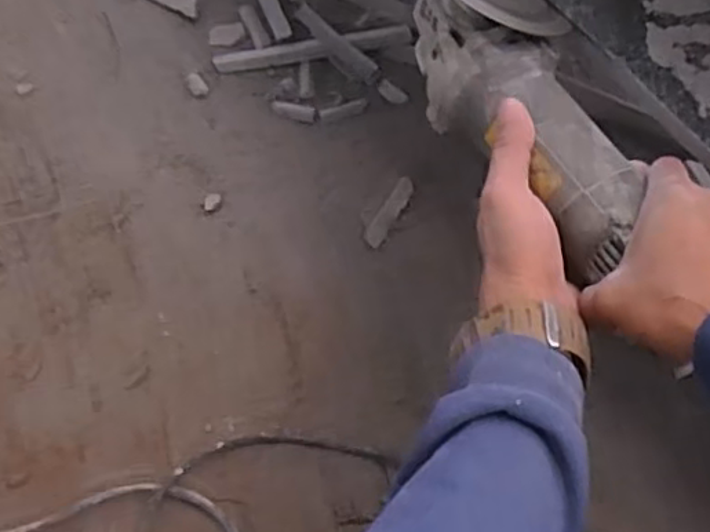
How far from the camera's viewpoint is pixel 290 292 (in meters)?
0.691

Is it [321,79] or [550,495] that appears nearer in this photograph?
[550,495]

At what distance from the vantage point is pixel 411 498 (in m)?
0.337

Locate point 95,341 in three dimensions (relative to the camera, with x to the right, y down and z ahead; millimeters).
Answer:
(-211, 62, 693)

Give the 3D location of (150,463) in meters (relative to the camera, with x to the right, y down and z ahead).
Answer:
(-0.157, 0.153, 0.651)

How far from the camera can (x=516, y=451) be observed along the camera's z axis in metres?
0.335

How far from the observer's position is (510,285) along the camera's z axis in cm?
40.2

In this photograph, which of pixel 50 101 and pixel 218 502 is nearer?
pixel 218 502

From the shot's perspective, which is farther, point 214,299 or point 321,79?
point 321,79

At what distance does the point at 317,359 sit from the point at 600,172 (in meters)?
0.325

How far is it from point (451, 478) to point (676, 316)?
0.121 metres

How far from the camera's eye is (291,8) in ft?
2.586

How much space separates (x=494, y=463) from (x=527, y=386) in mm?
40

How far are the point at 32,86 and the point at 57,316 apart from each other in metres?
0.223

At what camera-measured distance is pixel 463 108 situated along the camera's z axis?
1.514 ft

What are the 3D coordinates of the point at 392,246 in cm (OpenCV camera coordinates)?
(3.2, -1.7, 69.7)

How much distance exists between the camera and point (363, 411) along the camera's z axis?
658 mm

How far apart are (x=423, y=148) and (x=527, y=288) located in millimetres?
347

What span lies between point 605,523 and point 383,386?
200 mm

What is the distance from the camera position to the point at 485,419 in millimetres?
351

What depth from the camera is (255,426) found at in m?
0.661

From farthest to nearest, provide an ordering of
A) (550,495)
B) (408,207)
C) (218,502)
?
(408,207), (218,502), (550,495)

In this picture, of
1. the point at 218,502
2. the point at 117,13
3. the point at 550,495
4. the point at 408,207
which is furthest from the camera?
the point at 117,13
